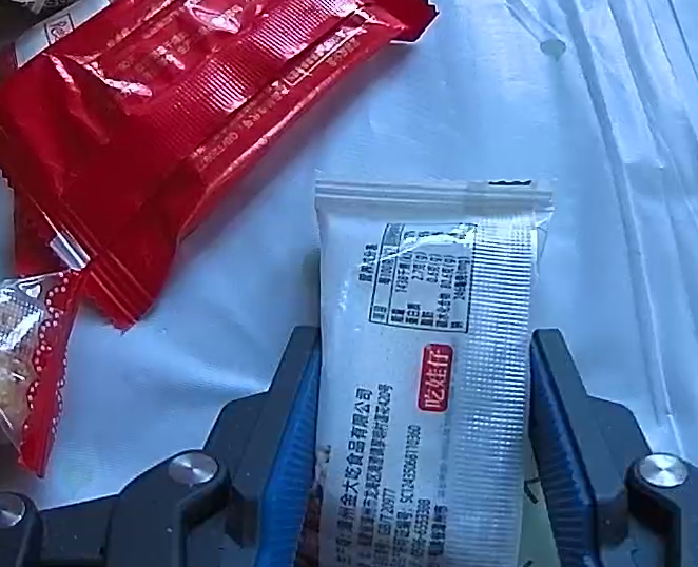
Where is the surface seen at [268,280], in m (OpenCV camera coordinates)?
(-0.017, 0.000, 0.138)

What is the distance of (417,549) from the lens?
105 millimetres

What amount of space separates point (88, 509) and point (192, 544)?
1.8 centimetres

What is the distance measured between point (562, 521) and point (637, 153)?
98 mm

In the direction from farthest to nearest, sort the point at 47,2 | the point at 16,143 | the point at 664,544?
the point at 47,2, the point at 16,143, the point at 664,544

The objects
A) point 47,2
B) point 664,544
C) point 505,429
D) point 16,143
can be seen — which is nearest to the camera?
point 664,544

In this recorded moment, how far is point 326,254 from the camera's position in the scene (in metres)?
0.126

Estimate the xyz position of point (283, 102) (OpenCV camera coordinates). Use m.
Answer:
(-0.016, -0.042, 0.146)

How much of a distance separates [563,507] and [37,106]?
0.436ft

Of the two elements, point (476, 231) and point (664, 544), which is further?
point (476, 231)

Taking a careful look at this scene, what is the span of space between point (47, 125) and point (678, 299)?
14.5 centimetres

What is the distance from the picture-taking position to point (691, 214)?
0.447ft

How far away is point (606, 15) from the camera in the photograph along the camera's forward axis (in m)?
0.167

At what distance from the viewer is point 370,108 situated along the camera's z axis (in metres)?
0.157

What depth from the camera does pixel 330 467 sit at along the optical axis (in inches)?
4.36

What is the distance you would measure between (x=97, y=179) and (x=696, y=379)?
13.4 centimetres

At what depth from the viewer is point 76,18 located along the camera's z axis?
162 mm

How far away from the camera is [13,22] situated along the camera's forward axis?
0.576 feet

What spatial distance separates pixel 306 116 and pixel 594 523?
4.62 inches

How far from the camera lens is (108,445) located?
122mm

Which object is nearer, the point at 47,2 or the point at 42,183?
the point at 42,183

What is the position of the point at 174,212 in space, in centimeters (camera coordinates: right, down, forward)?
(-3.8, -1.4, 13.5)

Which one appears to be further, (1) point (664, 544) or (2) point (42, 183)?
(2) point (42, 183)
